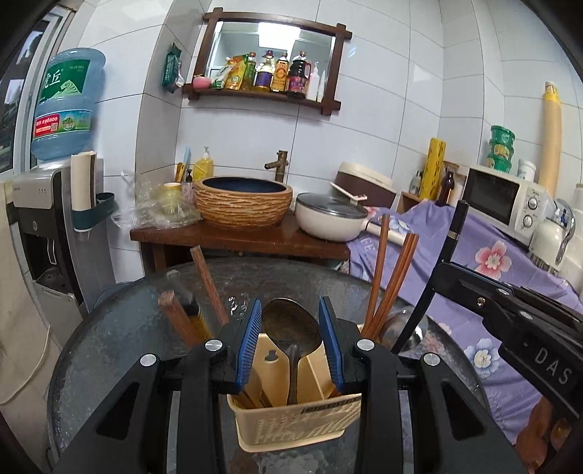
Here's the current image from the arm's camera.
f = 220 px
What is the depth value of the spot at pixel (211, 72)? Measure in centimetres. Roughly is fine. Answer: 82 cm.
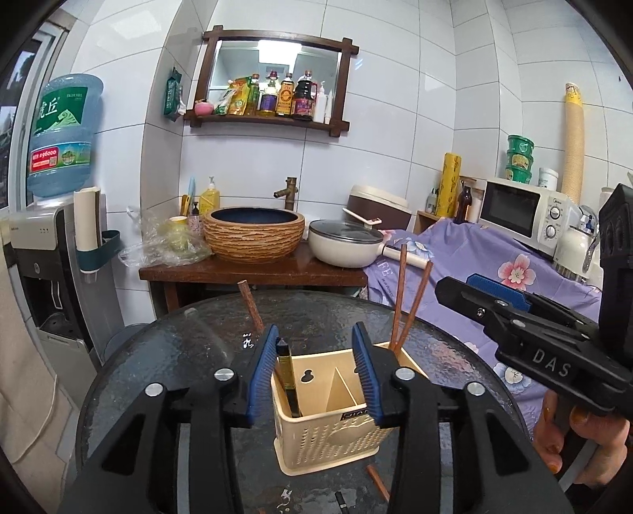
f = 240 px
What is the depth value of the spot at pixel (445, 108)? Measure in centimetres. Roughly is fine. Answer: 109 cm.
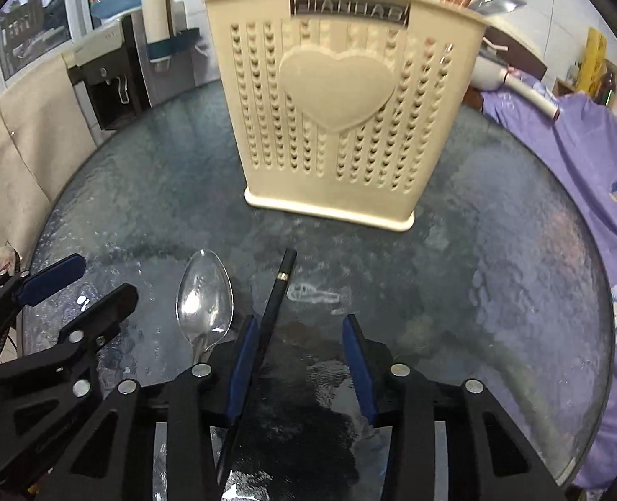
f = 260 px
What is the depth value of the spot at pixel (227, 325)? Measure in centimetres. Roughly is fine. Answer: 13 cm.
